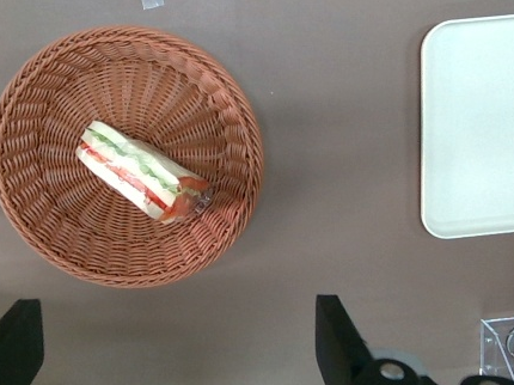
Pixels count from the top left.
How far apart sideways are the gripper tips and the sandwich, and in what direction? No need to be exact. Tell me briefly.

0.05 m left.

Is the basket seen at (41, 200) inside 0.27 m of the manipulator's finger tips?

No.

Approach-axis distance from fingertips to the sandwich, please. No need to be exact. Tell me briefly.

0.29 m along the approach axis.

